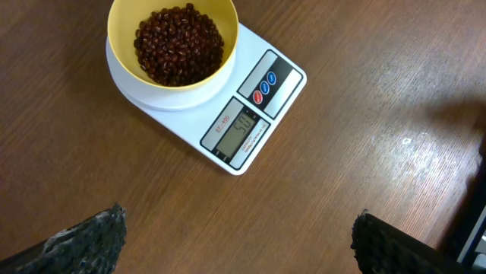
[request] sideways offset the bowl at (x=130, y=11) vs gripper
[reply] I'd say 4.4 inches left.
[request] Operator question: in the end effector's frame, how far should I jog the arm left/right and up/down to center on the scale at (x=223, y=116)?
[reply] Move 0.9 inches left and 1.2 inches down.
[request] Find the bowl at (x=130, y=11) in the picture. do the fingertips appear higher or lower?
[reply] The fingertips are lower in the picture.
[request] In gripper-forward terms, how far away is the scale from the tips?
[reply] Something like 7.6 inches.
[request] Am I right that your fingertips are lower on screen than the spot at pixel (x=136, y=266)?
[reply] No.
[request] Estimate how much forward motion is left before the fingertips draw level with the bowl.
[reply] That'd be 7.9 inches.
